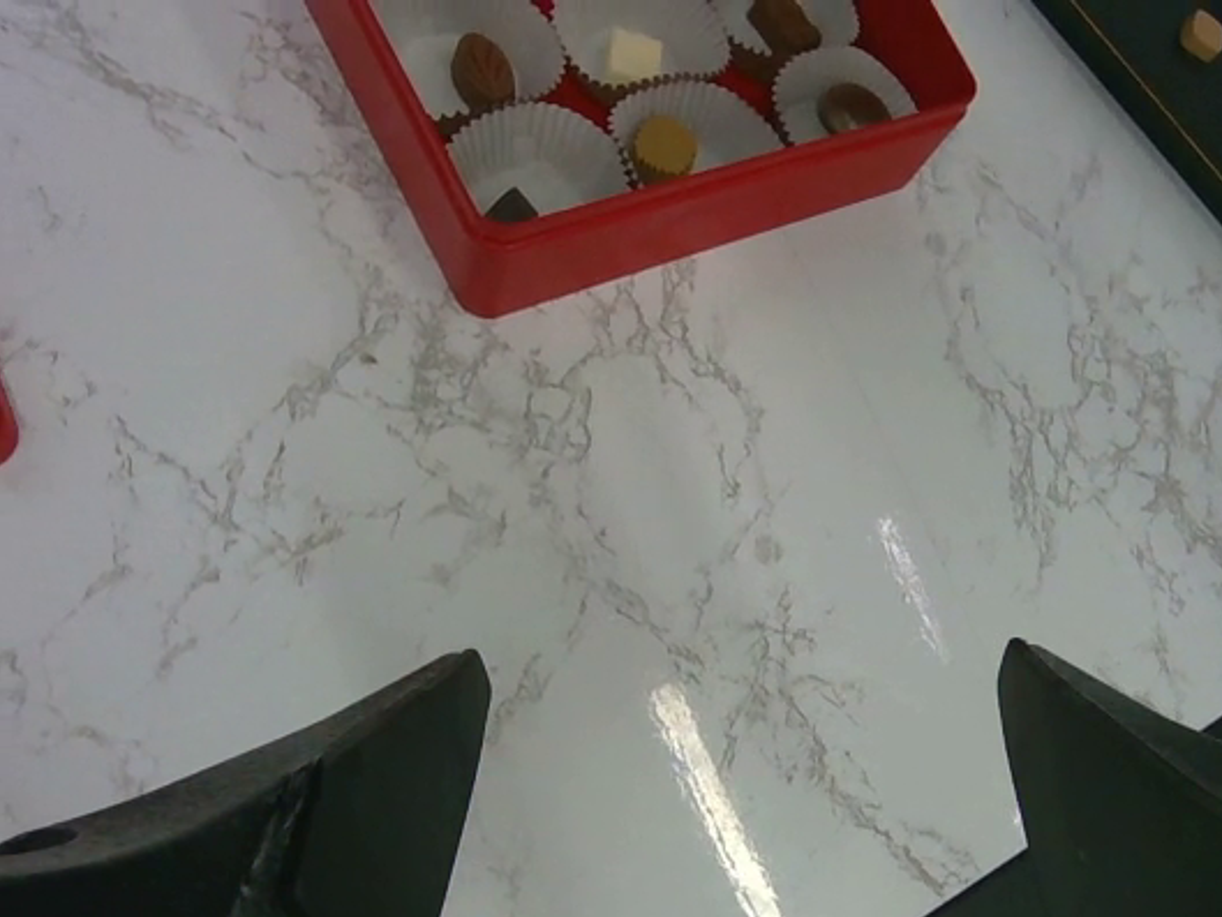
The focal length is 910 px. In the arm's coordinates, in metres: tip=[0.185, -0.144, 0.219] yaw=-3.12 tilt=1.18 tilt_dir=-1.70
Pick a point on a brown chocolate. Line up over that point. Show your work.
Brown chocolate: at (481, 68)
Spot straight below the gripper: (557, 750)
Offset right in the picture: about -0.051 m
Offset up in the picture: about 0.277 m
Picture right, in the arm's axes = (cos(yaw), sin(yaw)) = (cos(-3.12), sin(-3.12)) = (-1.000, -0.022)
Picture up, in the arm's axes = (-sin(yaw), cos(yaw)) = (0.022, -1.000)
Move = offset right * picture right + offset up * picture up = -0.051 * (-1.000, -0.022) + 0.277 * (0.022, -1.000) = (0.057, -0.276) m
New position = tip + move = (0.185, -0.144) + (0.057, -0.276) = (0.242, -0.420) m
Distance to move = sqrt(0.057^2 + (-0.276)^2) = 0.282 m
Lined up before the move (within 0.02 m)? 0.282 >= 0.02, so no
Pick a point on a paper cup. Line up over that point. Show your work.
Paper cup: at (809, 75)
Spot straight below the gripper: (557, 750)
Offset right in the picture: about 0.097 m
Offset up in the picture: about 0.316 m
Picture right, in the arm's axes = (cos(yaw), sin(yaw)) = (cos(-3.12), sin(-3.12)) = (-1.000, -0.022)
Picture up, in the arm's axes = (-sin(yaw), cos(yaw)) = (0.022, -1.000)
Move = offset right * picture right + offset up * picture up = 0.097 * (-1.000, -0.022) + 0.316 * (0.022, -1.000) = (-0.090, -0.318) m
New position = tip + move = (0.185, -0.144) + (-0.090, -0.318) = (0.095, -0.462) m
Distance to move = sqrt((-0.090)^2 + (-0.318)^2) = 0.330 m
Lined up before the move (within 0.02 m)? 0.330 >= 0.02, so no
